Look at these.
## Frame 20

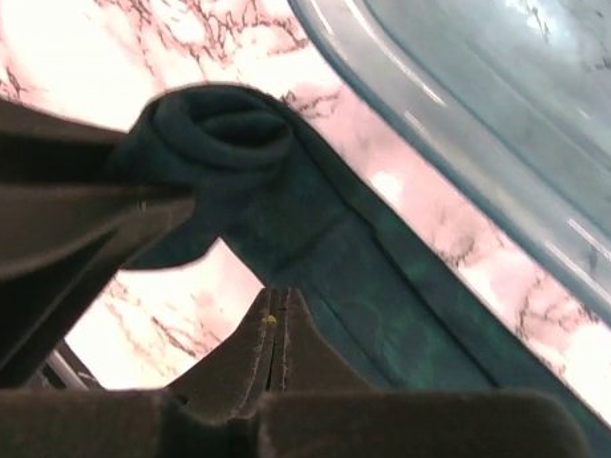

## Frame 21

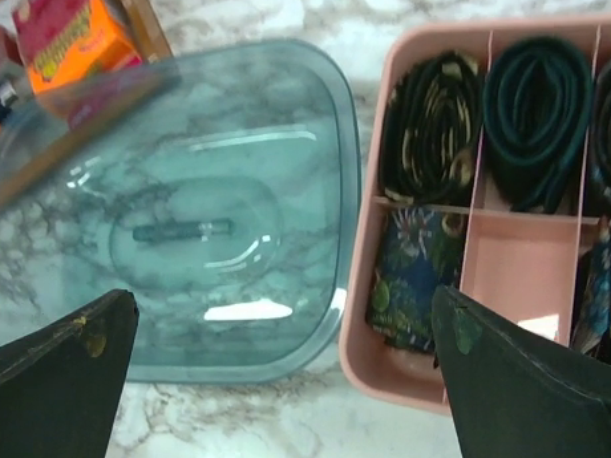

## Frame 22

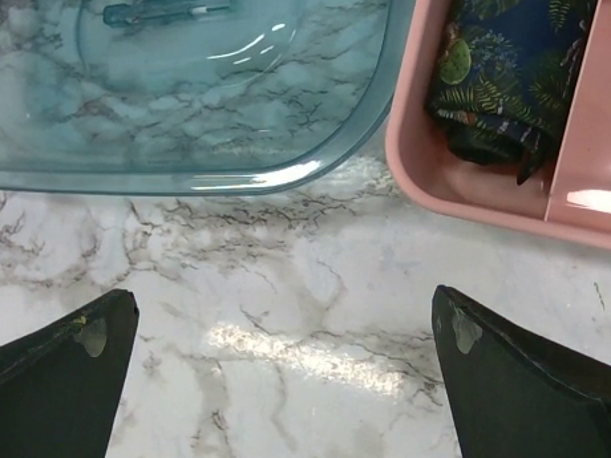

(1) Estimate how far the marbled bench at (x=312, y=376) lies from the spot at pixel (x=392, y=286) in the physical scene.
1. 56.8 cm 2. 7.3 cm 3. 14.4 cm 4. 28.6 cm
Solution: 2. 7.3 cm
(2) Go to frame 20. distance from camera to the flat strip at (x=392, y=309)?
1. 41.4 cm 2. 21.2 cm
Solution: 2. 21.2 cm
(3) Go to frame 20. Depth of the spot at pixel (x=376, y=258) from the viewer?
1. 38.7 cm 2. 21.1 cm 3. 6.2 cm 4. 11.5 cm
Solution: 2. 21.1 cm
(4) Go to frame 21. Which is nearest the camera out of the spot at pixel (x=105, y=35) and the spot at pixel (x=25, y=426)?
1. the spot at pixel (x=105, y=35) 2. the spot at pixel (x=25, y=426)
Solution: 2. the spot at pixel (x=25, y=426)
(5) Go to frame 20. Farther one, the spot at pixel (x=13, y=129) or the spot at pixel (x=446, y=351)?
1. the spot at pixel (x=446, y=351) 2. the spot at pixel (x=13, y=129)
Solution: 1. the spot at pixel (x=446, y=351)
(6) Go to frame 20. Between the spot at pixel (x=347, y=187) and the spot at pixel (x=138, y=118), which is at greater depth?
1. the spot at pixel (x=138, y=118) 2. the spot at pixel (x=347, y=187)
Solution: 2. the spot at pixel (x=347, y=187)
